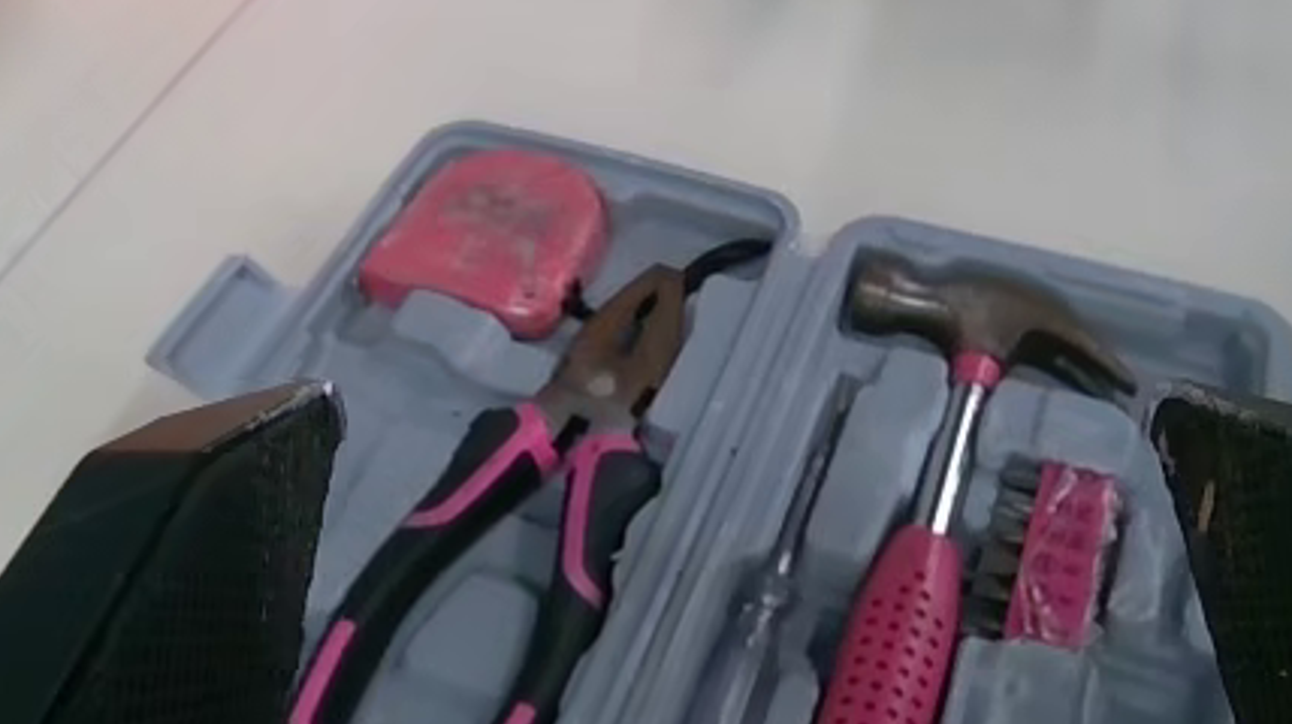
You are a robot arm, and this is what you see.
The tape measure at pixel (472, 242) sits 330 millimeters from the camera.
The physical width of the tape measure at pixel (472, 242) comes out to 59 millimeters.
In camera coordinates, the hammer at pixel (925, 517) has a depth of 270 millimeters.
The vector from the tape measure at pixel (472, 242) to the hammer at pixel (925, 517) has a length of 143 millimeters.
